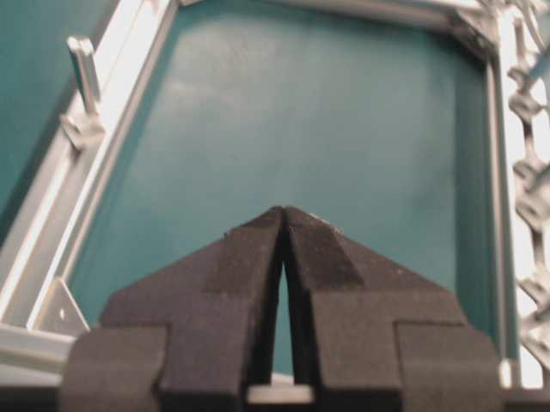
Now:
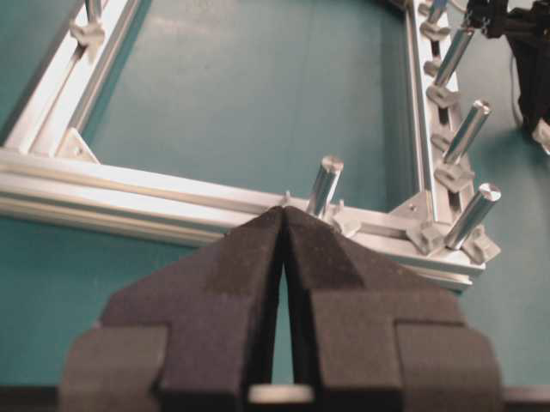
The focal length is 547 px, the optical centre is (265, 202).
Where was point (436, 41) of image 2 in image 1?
[530, 123]
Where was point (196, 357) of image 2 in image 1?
on the gripper
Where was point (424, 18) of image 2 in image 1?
[516, 87]
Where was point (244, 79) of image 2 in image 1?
[280, 174]
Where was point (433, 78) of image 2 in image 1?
[524, 181]
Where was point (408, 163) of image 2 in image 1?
[486, 301]
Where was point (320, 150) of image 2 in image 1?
hidden
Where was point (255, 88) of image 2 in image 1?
[293, 188]
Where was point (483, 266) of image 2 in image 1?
out of view
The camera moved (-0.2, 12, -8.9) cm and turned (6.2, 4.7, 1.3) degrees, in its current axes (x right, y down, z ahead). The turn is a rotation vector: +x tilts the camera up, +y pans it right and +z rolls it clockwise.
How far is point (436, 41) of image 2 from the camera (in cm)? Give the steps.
In image 1: (530, 123)
Lens distortion: small
Without the rotation = (530, 123) rotated by (-6.2, -4.7, -1.3) degrees = (473, 179)
Parallax in y = 179 − 41 = 138 px
Pixels from centre = 179 − 202 = -23 px
Depth = (focal length × move down − pixels from centre × move ahead) ÷ parallax = (547 × 12 − (-23) × (-8.9)) ÷ 138 = (6564 − 204.7) ÷ 138 = 6359.3 ÷ 138 = 46.1 cm
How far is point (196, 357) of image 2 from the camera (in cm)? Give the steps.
In image 1: it moves with the camera, so can't triangulate
Depth ≈ 7.1 cm
